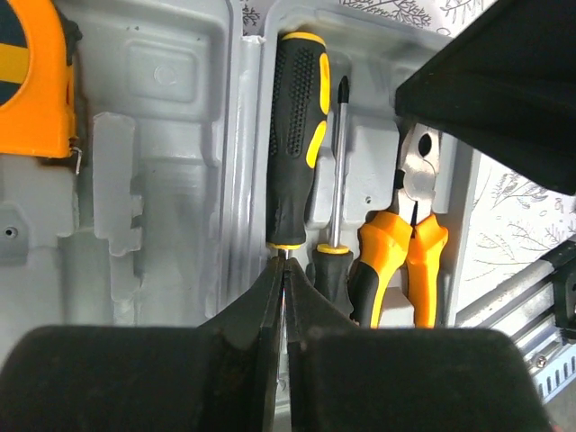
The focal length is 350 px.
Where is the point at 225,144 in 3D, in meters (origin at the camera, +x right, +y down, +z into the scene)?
(-0.025, -0.030, 0.137)

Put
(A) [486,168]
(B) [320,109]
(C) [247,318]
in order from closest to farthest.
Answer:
(C) [247,318], (B) [320,109], (A) [486,168]

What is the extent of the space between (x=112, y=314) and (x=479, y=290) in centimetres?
22.1

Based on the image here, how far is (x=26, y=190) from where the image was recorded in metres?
0.114

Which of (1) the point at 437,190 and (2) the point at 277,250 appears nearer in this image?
(2) the point at 277,250

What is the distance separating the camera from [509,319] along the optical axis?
0.255 m

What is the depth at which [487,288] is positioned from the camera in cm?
23.7

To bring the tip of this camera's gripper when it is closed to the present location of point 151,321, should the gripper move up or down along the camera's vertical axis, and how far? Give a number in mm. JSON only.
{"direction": "down", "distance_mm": 23}

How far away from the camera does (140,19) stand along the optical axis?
0.121 metres

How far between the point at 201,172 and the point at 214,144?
0.041ft

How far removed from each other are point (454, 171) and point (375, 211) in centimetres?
5.2

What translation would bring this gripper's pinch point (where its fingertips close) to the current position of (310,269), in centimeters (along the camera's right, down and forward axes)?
(1.3, 0.4, 1.0)

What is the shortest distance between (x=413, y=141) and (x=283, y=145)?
6.7 centimetres

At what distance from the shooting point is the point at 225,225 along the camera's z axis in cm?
13.9

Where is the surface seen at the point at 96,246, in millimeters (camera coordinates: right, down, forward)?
(-72, 10, 129)

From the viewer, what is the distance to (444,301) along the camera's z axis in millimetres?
191

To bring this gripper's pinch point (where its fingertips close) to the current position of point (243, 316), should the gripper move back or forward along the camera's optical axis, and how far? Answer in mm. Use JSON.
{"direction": "back", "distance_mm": 64}

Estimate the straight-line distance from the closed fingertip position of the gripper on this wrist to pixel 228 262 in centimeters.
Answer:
2.3

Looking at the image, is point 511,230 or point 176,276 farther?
point 511,230

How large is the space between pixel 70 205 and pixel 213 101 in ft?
0.209

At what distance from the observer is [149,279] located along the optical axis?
0.138 meters

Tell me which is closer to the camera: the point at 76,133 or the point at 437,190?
the point at 76,133

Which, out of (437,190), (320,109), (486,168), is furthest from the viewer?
(486,168)

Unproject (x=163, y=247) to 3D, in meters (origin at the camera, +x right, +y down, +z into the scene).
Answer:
(-0.050, 0.011, 0.137)

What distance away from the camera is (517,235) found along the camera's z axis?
0.240 m

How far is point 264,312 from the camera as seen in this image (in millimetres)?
88
